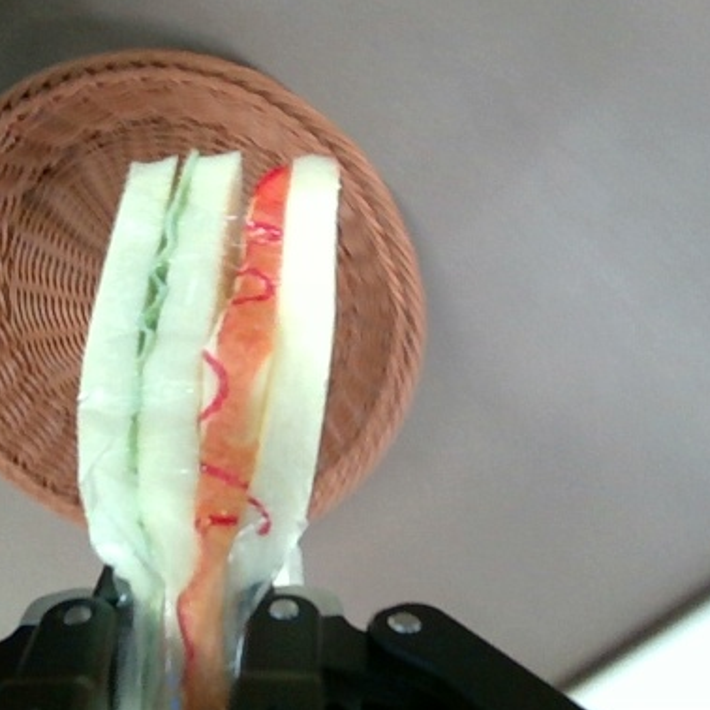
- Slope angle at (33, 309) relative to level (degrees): 3
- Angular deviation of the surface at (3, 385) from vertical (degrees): 35
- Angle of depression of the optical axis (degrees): 68
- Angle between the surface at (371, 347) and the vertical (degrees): 32
